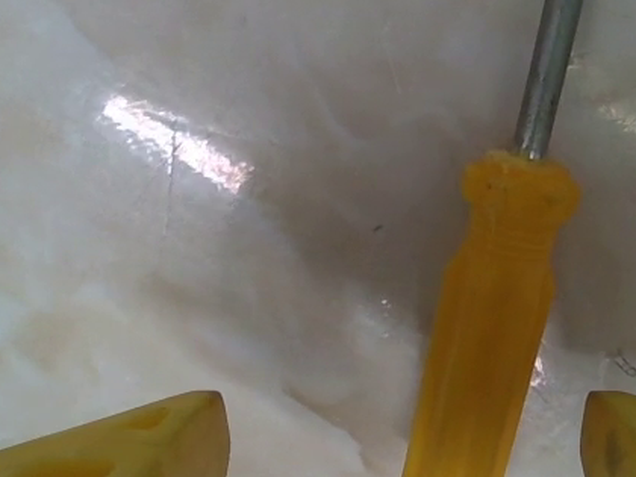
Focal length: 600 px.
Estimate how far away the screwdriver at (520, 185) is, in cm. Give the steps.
Real size ≈ 1.7 cm
Endpoints: (466, 171), (577, 200)
Apparent size = √((577 - 466)² + (200 - 171)²) = 115 px
Distance from the camera = focal length × real size / apparent size = 600 × 1.7 / 115 = 8.9 cm
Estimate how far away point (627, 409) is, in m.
0.081
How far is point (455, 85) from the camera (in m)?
0.094
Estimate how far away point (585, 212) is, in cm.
9.8
